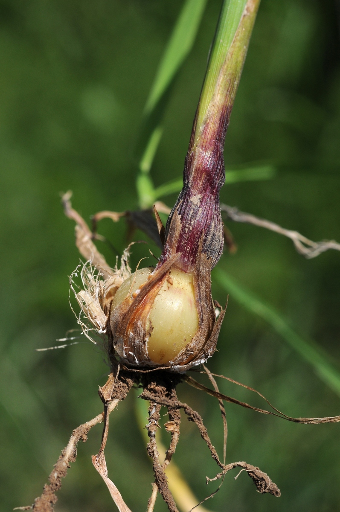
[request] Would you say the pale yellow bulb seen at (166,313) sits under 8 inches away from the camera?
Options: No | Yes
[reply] Yes
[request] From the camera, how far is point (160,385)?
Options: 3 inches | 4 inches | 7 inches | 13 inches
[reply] 4 inches
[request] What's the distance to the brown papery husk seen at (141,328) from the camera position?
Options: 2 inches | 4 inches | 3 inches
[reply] 4 inches
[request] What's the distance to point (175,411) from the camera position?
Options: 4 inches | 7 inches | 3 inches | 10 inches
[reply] 4 inches
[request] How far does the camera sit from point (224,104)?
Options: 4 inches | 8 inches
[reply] 4 inches
